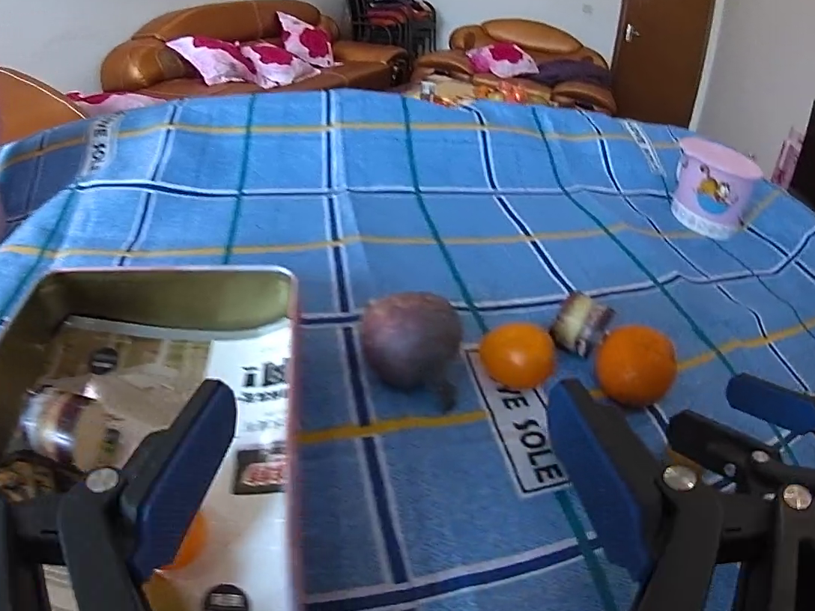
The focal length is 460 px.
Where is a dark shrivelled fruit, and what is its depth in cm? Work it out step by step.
Pixel: (412, 330)
Opposite edges: (404, 390), (415, 292)
Size in pixels = √((415 - 404)² + (390 - 292)²) = 99 px
Physical size ≈ 4.7 cm
Distance from the camera = focal length · physical size / size in pixels = 460 · 4.7 / 99 = 21.8 cm
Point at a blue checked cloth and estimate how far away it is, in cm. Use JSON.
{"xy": [458, 597], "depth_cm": 13.3}
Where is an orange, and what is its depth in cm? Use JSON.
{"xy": [633, 360], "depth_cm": 20.7}
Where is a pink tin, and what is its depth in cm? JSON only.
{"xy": [716, 178], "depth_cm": 37.1}
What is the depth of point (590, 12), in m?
3.382
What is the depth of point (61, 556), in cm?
5.5
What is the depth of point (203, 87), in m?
1.915
